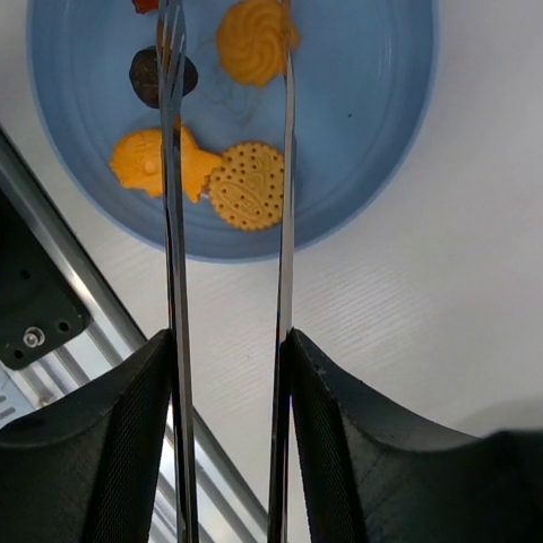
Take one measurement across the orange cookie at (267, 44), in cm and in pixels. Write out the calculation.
Real size ≈ 4.1 cm
Edges: (216, 44), (299, 44)
Apparent size = 299 - 216 = 83 px
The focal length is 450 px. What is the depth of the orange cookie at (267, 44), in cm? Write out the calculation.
Distance from the camera = focal length * real size / apparent size = 450 * 4.1 / 83 = 22.2 cm
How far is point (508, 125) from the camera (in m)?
0.229
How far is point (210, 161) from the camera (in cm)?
22.9
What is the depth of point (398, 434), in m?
0.067
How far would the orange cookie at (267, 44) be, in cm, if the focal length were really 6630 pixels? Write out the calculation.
Distance from the camera = focal length * real size / apparent size = 6630 * 4.1 / 83 = 327.5 cm
